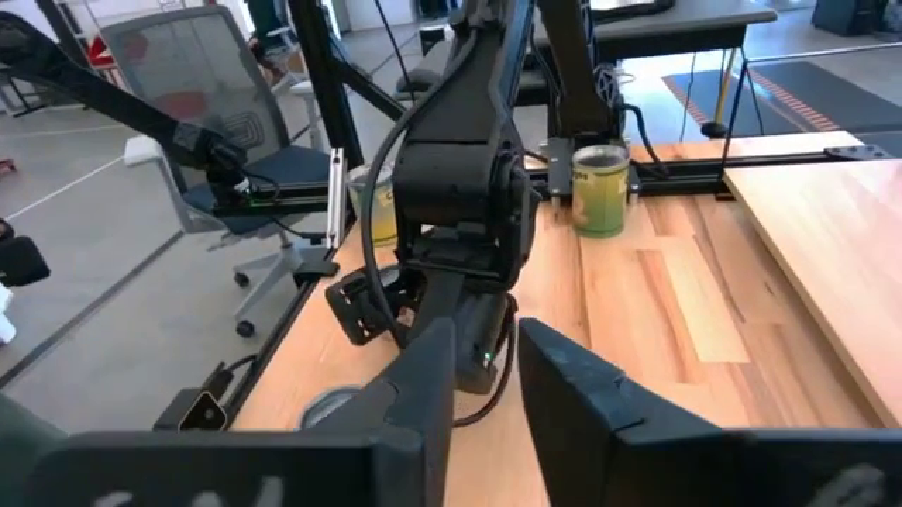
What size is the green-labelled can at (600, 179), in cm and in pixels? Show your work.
Real span ≈ 11.4 cm
Edges: (600, 145), (600, 237)
Span in the image = 237 - 145 = 92 px
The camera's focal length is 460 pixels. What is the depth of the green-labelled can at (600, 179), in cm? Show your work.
Depth = focal length * real span / span in the image = 460 * 11.4 / 92 = 57.0 cm
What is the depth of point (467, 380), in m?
0.278
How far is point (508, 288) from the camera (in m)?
0.277
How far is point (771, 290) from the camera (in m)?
0.470
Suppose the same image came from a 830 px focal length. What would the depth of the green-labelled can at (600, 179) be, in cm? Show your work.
Depth = focal length * real span / span in the image = 830 * 11.4 / 92 = 102.8 cm
